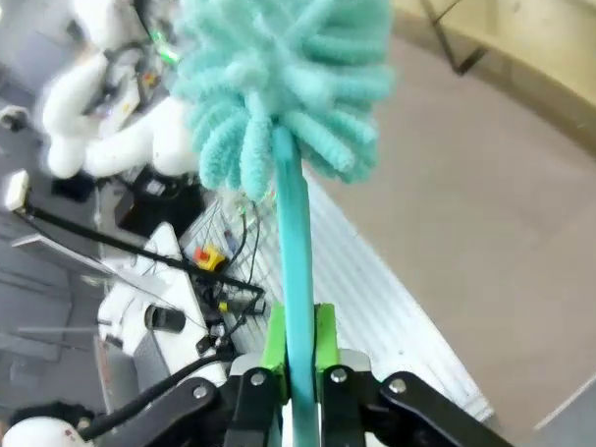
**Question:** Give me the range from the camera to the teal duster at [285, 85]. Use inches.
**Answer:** 3.7 inches.

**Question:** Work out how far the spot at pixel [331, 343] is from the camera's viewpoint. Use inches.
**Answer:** 4.5 inches.

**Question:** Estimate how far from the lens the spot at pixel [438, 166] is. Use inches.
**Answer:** 25.7 inches.

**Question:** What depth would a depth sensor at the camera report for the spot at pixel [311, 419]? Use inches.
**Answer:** 4.4 inches.

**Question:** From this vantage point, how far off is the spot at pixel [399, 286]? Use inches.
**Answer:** 30.3 inches.

